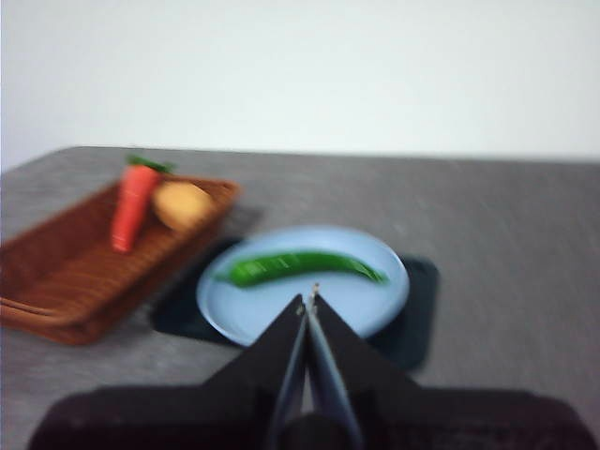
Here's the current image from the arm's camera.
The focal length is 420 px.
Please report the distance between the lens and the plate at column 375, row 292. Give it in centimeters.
Estimated at 41.5 centimeters.
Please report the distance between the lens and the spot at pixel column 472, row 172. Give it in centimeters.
Estimated at 65.9 centimeters.
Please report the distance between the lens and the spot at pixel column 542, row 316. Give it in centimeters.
Estimated at 37.5 centimeters.
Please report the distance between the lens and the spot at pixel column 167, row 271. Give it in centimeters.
Estimated at 46.6 centimeters.
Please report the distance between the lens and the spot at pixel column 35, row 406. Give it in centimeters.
Estimated at 34.4 centimeters.
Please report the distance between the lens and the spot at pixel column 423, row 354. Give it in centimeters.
Estimated at 34.7 centimeters.
